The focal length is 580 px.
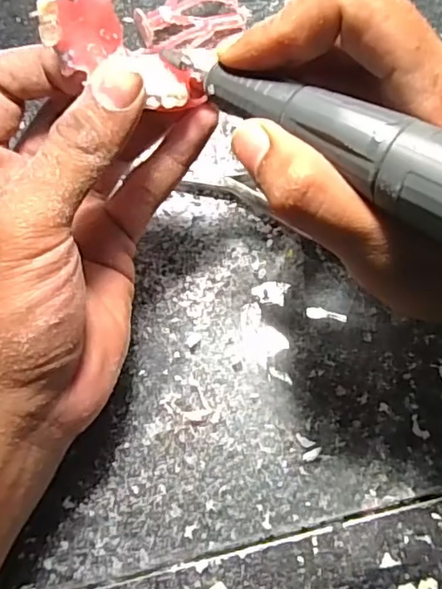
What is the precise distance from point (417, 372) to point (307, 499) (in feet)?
0.230

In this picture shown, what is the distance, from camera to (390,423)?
0.240 meters

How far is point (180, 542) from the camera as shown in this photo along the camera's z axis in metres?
0.237

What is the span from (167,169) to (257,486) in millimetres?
131

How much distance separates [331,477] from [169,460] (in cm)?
6.6

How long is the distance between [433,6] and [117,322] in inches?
10.68

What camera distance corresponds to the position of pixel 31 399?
19.7 cm

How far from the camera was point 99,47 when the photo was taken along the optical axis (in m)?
0.196

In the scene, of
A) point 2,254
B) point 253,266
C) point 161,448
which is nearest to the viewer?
point 2,254

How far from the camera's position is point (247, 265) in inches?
10.97

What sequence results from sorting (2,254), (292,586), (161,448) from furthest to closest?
1. (161,448)
2. (292,586)
3. (2,254)

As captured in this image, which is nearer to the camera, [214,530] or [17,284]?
[17,284]

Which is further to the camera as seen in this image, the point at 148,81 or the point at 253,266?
the point at 253,266

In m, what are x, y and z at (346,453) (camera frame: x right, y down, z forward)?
(0.054, 0.065, 0.239)

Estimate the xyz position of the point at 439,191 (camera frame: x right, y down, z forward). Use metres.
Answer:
(0.055, -0.026, 0.136)

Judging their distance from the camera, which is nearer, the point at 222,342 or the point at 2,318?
the point at 2,318

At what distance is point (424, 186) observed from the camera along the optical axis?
138 millimetres

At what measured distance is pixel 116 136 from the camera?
19.4 cm

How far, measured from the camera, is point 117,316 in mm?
231

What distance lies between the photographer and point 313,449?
240 millimetres

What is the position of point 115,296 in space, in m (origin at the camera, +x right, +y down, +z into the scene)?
(-0.039, 0.000, 0.234)

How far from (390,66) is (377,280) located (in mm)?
62
